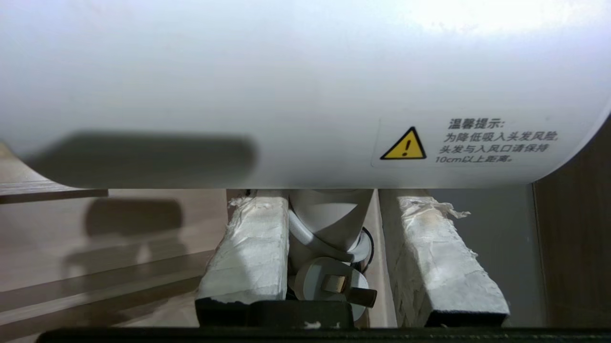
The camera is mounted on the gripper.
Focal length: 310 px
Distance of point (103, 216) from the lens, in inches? 22.9
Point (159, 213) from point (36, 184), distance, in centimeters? 20.7
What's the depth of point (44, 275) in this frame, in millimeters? 525
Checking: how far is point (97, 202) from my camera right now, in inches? 22.7
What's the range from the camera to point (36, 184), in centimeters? 52.9
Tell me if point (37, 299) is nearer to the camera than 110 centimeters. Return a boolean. true
